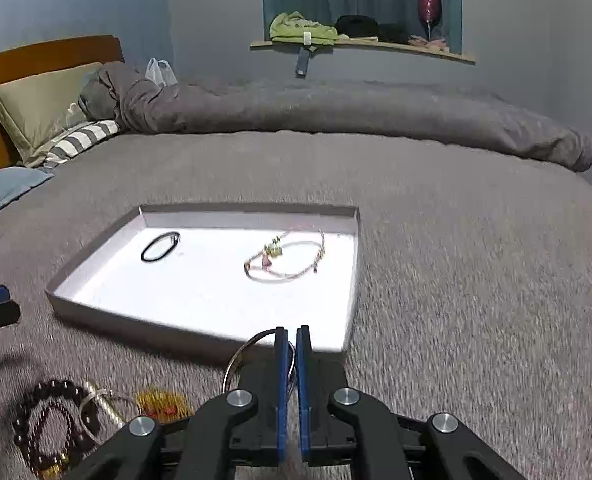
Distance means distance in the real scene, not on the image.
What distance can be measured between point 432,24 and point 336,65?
3.385 ft

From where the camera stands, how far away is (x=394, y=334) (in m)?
0.216

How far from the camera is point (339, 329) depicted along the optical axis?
22.6cm

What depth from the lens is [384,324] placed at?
0.227 metres

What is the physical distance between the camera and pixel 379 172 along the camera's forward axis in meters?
0.520

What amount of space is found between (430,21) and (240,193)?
2.582 m

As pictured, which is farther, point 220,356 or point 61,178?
point 61,178

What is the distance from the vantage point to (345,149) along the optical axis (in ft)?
2.086

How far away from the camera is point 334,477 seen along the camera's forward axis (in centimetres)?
12.7

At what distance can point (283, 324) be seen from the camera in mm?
234

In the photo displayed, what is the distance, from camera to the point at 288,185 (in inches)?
18.97

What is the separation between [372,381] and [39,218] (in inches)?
24.97

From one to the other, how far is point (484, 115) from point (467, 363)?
0.762m

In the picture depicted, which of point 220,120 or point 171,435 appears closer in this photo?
point 171,435

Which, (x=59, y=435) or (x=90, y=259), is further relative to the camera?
(x=90, y=259)

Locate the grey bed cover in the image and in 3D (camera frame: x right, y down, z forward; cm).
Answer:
[495,284], at (19.4, 4.0, 25.5)

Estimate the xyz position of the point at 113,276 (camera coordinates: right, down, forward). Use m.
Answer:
(-0.200, 0.037, 0.299)

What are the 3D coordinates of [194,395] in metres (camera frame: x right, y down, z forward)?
(-0.067, 0.101, 0.179)
